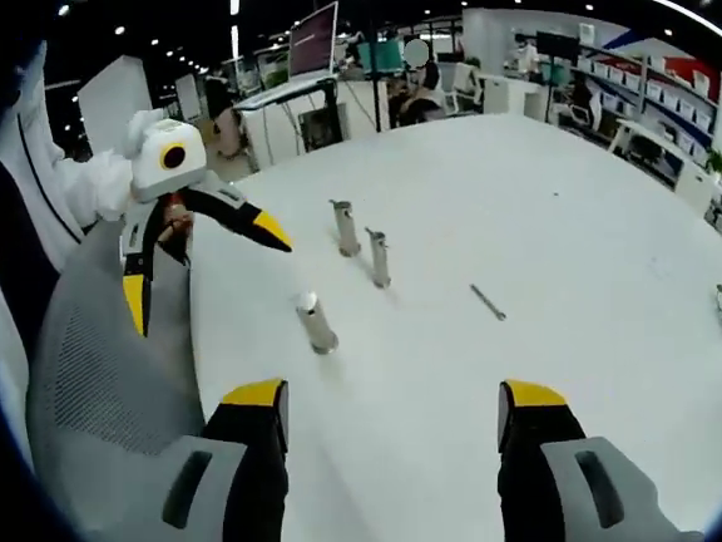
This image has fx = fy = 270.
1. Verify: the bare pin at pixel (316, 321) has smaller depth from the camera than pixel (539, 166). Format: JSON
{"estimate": true}
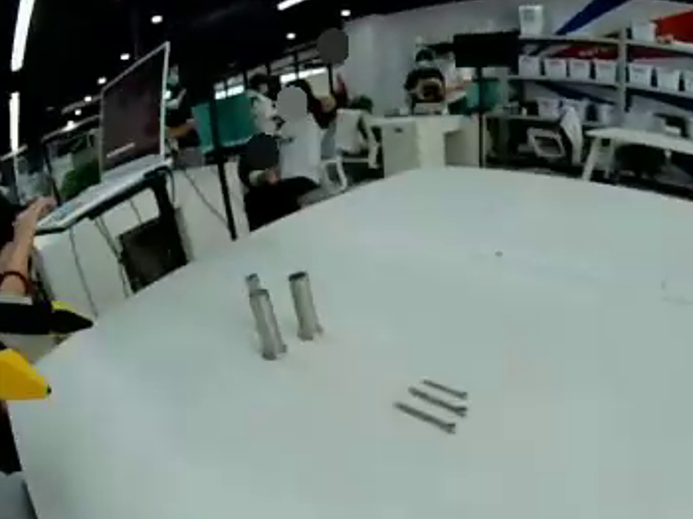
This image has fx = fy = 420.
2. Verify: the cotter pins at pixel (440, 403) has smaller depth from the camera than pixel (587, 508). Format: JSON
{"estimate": false}
